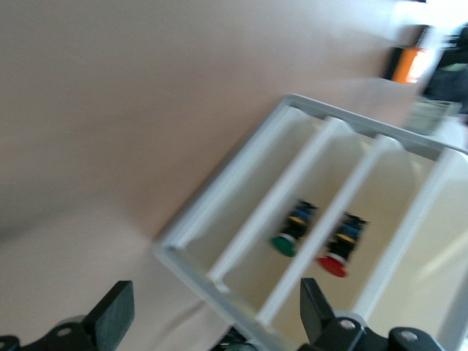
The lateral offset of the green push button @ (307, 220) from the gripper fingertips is 0.105 m right.
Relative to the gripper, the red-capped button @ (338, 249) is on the right.
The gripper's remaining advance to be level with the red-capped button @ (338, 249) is 0.181 m.
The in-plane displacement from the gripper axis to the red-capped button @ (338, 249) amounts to 0.136 m right and 0.041 m down.
